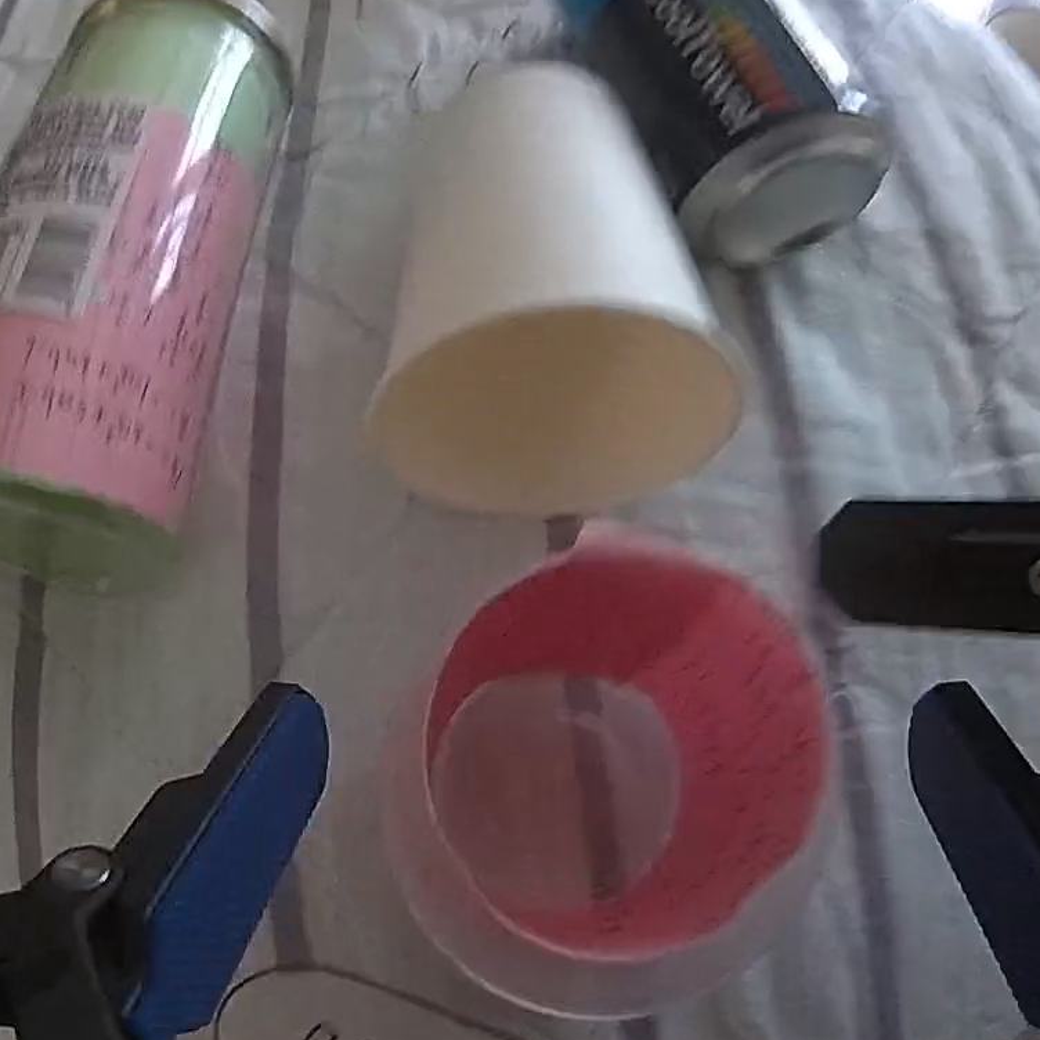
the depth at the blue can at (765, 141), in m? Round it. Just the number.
0.19

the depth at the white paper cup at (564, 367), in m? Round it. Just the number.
0.15

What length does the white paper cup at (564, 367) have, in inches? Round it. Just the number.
4

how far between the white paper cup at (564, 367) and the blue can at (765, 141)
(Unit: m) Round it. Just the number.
0.08

